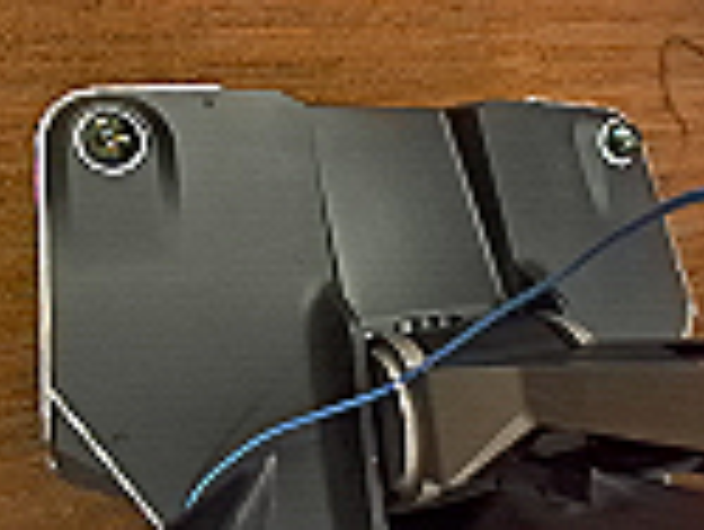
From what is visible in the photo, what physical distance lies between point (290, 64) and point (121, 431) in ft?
1.954

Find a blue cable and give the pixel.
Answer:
(582,262)

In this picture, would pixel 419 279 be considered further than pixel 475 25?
No

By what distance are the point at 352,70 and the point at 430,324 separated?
49.5 cm

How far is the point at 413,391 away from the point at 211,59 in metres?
0.595

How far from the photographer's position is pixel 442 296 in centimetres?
49.7

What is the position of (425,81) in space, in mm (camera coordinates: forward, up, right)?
(774, 277, 111)

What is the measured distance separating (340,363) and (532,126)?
13.70 inches

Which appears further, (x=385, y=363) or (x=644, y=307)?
(x=644, y=307)

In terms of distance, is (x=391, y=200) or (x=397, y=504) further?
(x=391, y=200)

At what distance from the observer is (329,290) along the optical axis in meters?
0.425

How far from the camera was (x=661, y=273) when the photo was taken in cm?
59.4

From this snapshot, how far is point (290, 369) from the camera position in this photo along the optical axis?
1.306ft

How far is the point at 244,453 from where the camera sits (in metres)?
0.369

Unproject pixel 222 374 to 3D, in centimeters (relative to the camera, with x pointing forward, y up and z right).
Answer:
(38.6, -8.3, -9.8)

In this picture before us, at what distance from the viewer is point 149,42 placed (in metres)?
0.691

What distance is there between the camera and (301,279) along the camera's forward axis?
0.421 meters

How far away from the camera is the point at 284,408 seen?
15.29 inches
